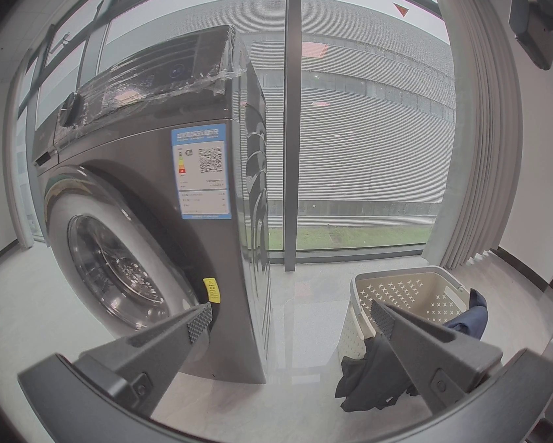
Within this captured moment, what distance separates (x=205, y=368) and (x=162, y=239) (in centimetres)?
45.6

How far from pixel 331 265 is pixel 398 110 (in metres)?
1.060

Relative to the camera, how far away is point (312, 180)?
0.960 m

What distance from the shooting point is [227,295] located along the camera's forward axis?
0.252 metres

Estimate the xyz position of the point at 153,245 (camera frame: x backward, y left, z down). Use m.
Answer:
(-0.174, 0.144, 0.028)

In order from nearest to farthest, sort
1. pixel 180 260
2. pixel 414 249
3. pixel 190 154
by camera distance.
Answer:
pixel 190 154, pixel 180 260, pixel 414 249

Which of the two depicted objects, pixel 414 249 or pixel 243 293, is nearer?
pixel 243 293

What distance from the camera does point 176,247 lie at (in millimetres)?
214

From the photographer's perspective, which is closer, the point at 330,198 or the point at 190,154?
the point at 190,154

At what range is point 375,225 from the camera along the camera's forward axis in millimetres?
1065

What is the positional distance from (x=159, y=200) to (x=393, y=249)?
135.9cm

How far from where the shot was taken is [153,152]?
0.169 metres

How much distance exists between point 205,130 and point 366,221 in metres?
1.125

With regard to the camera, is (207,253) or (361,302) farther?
(361,302)

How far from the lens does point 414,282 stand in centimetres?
47.9

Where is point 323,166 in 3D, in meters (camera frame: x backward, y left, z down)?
(-0.927, -0.264, -0.313)

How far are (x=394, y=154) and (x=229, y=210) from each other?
111.4 centimetres

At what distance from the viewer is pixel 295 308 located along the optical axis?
74.7 centimetres

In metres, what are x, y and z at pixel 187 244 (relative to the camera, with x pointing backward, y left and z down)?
(-0.217, 0.121, 0.030)

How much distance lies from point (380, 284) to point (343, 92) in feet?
3.140

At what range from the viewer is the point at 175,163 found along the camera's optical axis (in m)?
0.175

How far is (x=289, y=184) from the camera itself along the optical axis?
0.810 m

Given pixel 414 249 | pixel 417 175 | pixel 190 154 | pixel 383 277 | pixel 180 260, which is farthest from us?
pixel 414 249
